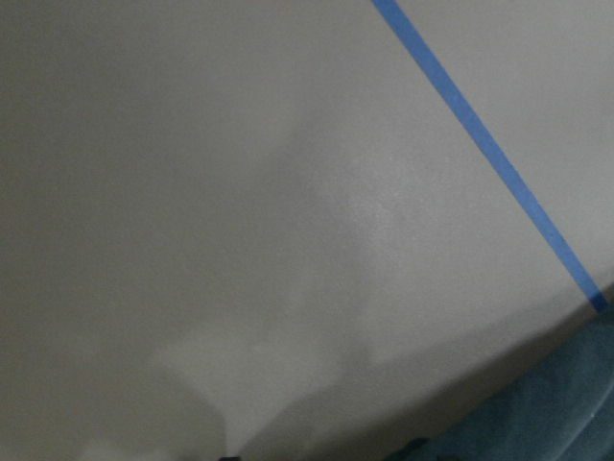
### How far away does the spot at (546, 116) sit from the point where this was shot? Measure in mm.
229 mm.

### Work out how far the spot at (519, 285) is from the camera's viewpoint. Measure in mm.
222 mm.

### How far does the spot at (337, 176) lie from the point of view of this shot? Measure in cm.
17.6 cm.

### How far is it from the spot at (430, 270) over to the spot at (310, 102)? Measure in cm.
8.9 cm.

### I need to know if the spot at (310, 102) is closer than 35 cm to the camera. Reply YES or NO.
YES.

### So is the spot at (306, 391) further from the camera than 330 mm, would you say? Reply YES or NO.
NO.

